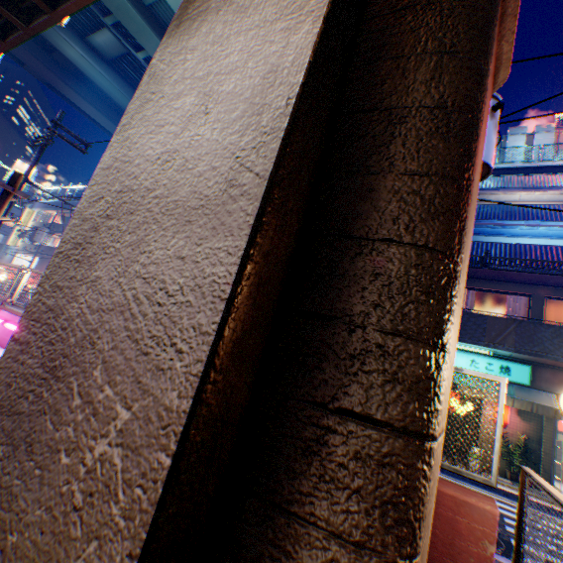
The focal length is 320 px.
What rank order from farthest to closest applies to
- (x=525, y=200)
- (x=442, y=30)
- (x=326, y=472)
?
(x=525, y=200)
(x=442, y=30)
(x=326, y=472)

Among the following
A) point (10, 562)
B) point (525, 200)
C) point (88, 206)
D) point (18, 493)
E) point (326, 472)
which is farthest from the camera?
point (525, 200)

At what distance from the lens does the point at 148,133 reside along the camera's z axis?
6.88 ft

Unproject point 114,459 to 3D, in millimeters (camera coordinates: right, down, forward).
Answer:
(-652, 696, 1285)

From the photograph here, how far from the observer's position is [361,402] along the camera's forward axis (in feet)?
4.28

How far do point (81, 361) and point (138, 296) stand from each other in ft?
1.38

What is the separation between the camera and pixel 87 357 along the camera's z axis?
1582mm

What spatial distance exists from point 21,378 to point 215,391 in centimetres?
123

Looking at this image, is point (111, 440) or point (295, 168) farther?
point (295, 168)

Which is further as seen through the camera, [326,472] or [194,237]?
[194,237]

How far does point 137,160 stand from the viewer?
204cm

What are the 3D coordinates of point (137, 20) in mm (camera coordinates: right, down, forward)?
(-11095, -20158, 24474)

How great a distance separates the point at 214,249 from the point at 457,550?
362cm

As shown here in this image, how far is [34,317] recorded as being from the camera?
6.37 ft

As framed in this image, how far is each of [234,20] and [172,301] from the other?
1967 mm

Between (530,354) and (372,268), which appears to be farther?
(530,354)

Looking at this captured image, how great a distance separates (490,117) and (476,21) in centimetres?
526

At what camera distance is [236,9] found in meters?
2.15

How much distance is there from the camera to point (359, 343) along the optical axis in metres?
1.38

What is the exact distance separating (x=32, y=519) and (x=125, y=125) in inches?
90.7

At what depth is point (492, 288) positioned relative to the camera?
13.0 m

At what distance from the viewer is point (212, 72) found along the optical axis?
1.99 metres

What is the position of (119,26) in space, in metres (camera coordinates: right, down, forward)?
(-14.09, -22.25, 27.72)
